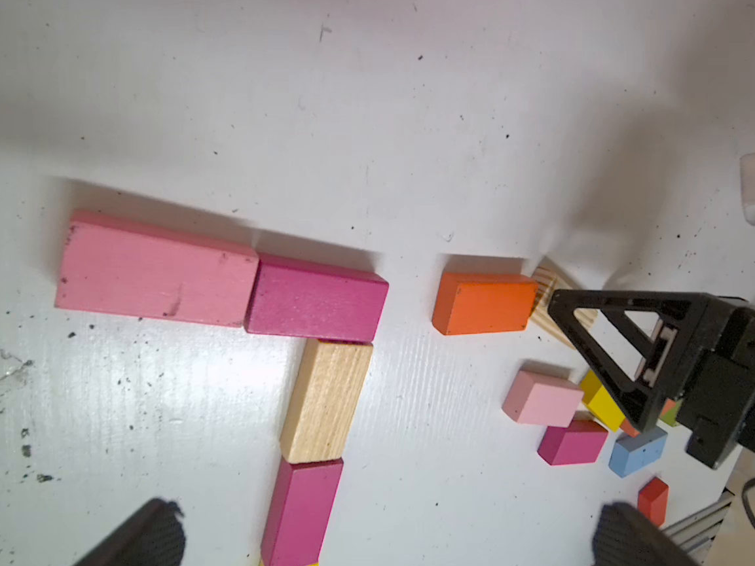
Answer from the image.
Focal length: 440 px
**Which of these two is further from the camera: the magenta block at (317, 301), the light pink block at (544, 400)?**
The light pink block

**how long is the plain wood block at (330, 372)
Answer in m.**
~0.060 m

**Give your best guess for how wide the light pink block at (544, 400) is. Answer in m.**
~0.033 m

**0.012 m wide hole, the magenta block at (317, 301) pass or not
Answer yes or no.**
No

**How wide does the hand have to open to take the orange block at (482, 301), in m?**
~0.032 m

